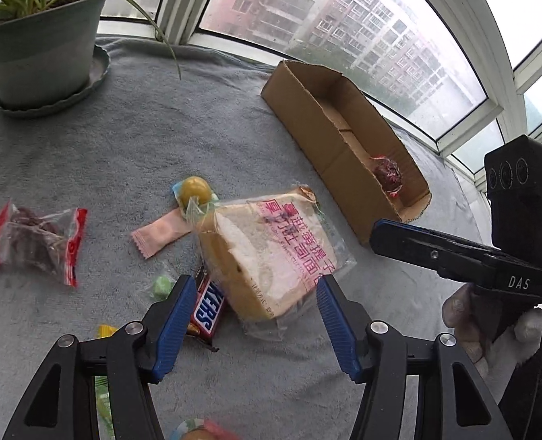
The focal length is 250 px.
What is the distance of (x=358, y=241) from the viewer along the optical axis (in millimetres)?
281

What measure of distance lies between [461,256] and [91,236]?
22.9 centimetres

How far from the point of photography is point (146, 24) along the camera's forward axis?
25.4 cm

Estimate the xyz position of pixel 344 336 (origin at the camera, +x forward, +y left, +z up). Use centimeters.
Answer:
(7.8, -2.7, -4.1)

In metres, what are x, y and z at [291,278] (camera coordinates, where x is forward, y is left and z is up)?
(0.156, -0.013, -0.037)

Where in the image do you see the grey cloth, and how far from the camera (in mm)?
[141,129], 203 mm

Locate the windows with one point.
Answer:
(342, 24)

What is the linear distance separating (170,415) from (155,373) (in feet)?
0.350

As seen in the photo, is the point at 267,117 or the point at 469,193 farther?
the point at 469,193

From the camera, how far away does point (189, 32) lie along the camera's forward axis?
10.69 inches

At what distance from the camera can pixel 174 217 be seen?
18.3 centimetres

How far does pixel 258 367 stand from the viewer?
164 mm

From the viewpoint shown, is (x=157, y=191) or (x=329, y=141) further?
(x=329, y=141)

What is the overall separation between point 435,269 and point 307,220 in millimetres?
107

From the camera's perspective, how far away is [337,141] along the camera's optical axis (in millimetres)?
253

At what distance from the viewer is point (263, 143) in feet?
0.903

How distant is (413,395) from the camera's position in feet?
0.729

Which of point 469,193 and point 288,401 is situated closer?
point 288,401

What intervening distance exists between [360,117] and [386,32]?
21.2cm
